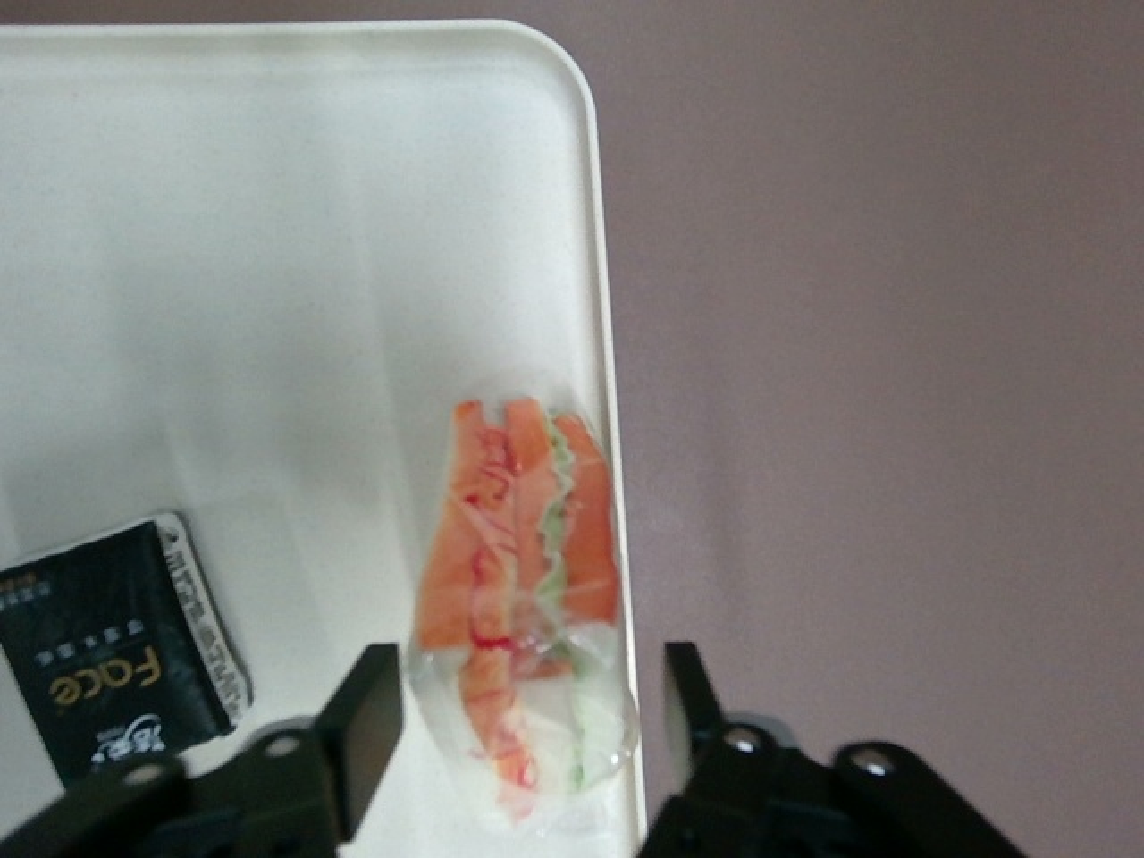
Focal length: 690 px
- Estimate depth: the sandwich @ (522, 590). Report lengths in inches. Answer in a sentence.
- Looking through the camera, the sandwich @ (522, 590) is about 6.8 in away.
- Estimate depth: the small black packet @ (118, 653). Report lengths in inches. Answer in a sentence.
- Looking through the camera, the small black packet @ (118, 653) is about 8.2 in away.
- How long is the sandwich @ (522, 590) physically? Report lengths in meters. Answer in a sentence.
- The longest measurement of the sandwich @ (522, 590) is around 0.122 m.
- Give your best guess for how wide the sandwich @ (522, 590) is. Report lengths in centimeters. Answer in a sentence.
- In reality, the sandwich @ (522, 590) is 5.3 cm wide.
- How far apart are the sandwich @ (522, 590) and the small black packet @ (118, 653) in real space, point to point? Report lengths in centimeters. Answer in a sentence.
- The sandwich @ (522, 590) and the small black packet @ (118, 653) sit about 13.4 cm from each other.
